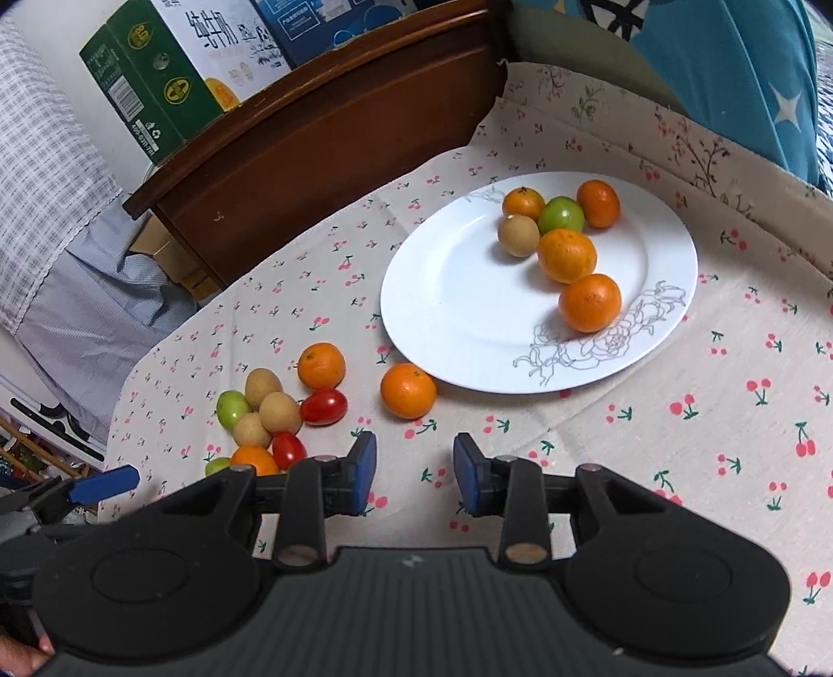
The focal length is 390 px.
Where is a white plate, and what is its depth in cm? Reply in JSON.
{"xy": [472, 313], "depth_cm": 23.3}
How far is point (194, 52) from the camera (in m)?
0.268
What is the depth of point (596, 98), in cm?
22.0
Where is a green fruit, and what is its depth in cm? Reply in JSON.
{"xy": [562, 212], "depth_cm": 22.1}
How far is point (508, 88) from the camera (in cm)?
33.1
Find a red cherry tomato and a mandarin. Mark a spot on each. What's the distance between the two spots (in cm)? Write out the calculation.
Red cherry tomato: at (325, 408), depth ≈ 22.5 cm
Mandarin: at (591, 302), depth ≈ 17.0 cm
Gap across the image ≈ 14.8 cm
Depth gap = 22.5 - 17.0 = 5.5 cm
Distance = √(gap across the image² + depth gap²) = √(14.8² + 5.5²) = 15.8 cm
